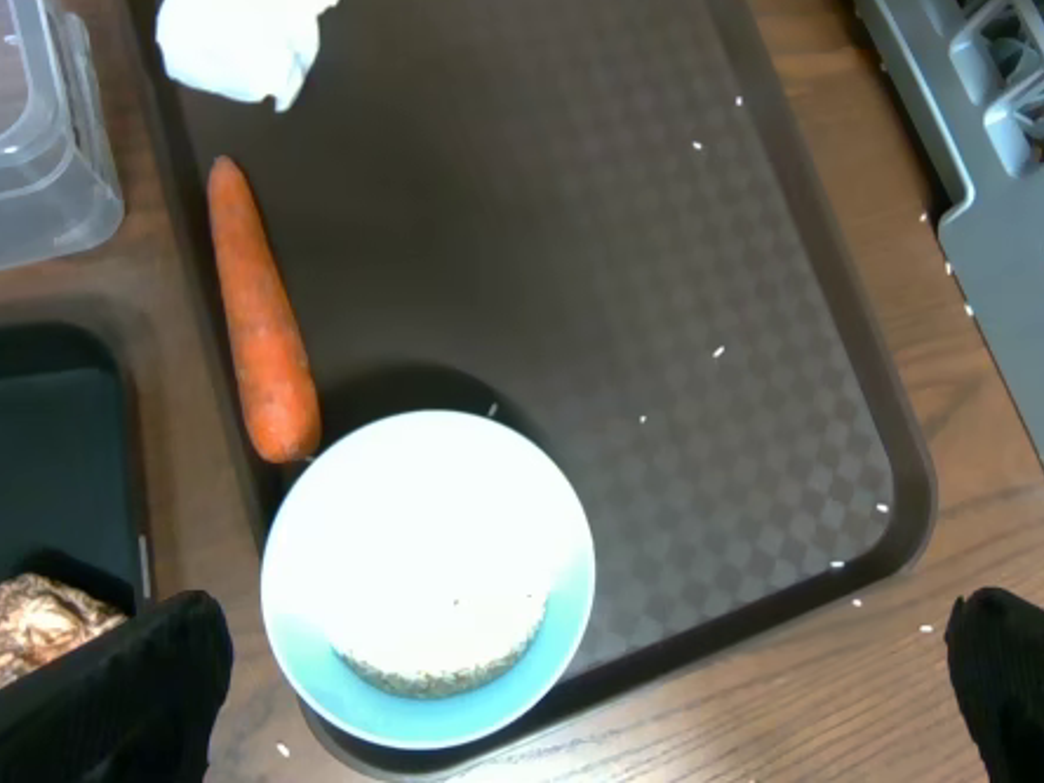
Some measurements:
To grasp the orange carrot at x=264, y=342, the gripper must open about 2.5 cm.
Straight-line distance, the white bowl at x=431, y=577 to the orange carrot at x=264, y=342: 11.6 cm.
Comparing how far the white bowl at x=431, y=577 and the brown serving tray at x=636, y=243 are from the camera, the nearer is the white bowl.
